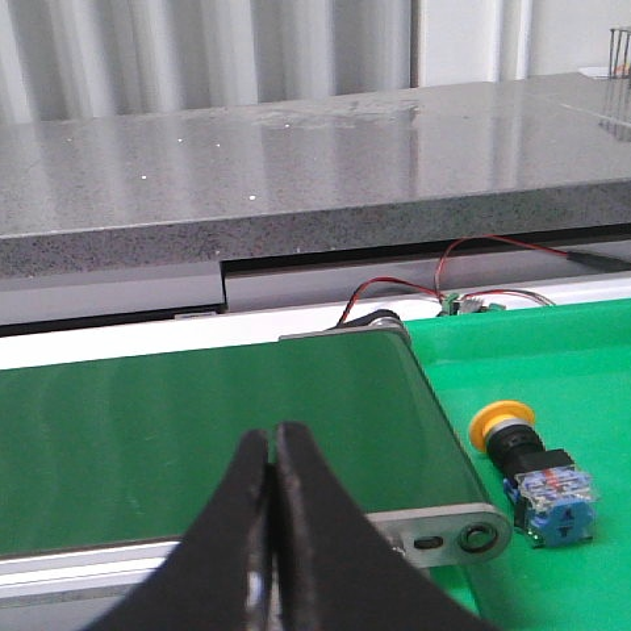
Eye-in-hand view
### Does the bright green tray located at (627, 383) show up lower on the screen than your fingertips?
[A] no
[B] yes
A

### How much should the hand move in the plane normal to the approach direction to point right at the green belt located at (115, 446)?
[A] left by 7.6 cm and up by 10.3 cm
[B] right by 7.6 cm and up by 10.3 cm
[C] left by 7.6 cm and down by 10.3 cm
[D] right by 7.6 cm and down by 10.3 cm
C

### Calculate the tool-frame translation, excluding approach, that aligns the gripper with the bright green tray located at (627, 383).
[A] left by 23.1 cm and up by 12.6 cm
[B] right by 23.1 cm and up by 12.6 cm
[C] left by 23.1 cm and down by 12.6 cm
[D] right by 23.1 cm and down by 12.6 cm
D

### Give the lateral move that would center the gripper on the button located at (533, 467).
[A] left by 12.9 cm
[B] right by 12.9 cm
B

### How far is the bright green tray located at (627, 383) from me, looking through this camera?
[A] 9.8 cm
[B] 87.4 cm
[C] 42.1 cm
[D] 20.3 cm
C

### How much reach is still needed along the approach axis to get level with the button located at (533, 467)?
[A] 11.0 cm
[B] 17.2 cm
B

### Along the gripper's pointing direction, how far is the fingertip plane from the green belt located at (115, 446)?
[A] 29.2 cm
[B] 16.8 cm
B

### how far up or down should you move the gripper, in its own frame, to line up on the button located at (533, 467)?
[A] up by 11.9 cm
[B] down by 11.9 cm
B

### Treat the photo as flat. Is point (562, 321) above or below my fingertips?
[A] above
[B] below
A

